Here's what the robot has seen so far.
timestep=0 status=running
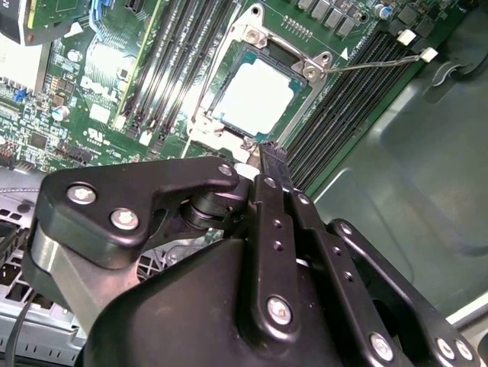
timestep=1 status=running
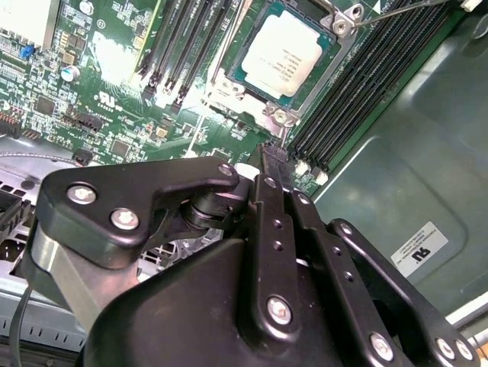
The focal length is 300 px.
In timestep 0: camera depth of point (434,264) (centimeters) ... 14.8
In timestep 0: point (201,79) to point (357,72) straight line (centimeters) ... 11.0
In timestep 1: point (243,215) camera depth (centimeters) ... 11.9
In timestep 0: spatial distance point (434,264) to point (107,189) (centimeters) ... 15.3
